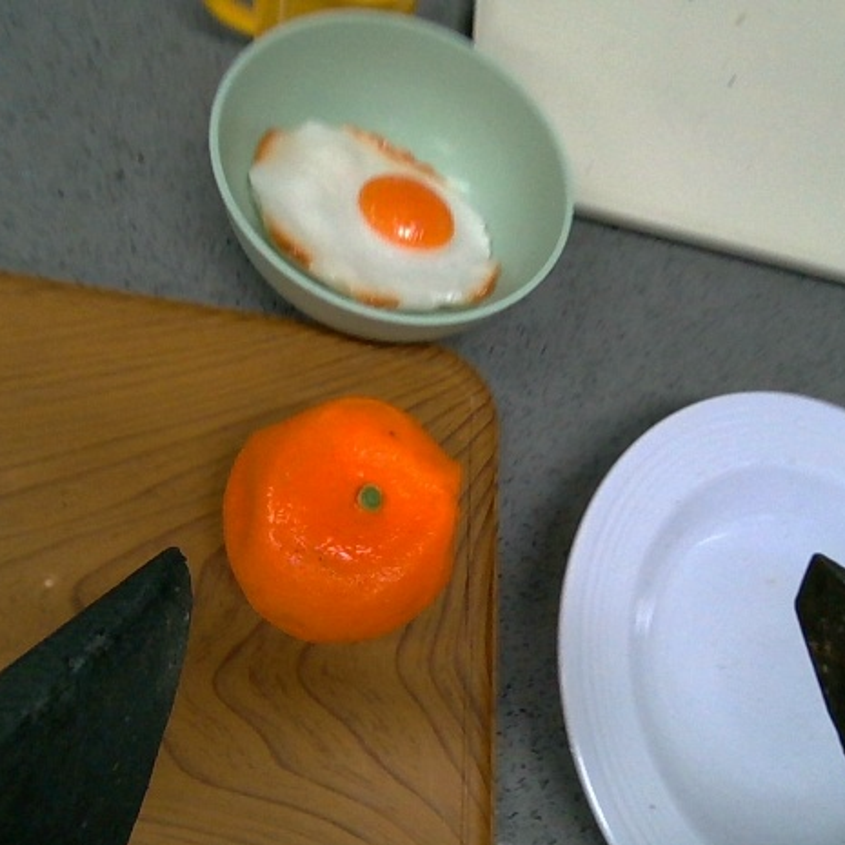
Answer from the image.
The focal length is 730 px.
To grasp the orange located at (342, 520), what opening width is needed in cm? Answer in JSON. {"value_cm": 6.7}
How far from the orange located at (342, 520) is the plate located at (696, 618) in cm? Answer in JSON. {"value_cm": 16.8}
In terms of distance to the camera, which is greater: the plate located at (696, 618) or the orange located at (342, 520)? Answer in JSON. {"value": "plate"}
